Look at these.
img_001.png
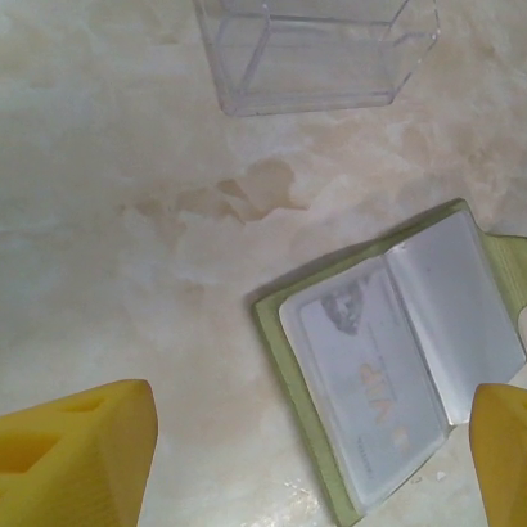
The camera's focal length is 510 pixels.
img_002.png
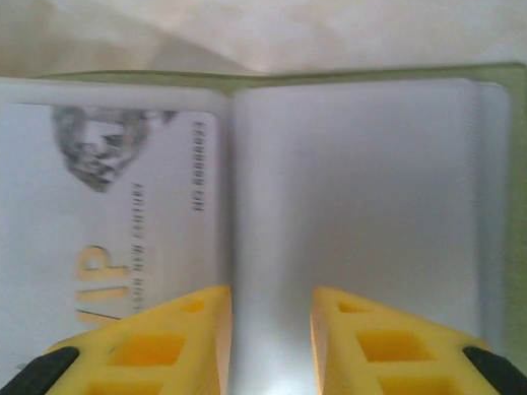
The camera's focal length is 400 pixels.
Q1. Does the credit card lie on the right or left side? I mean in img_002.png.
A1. left

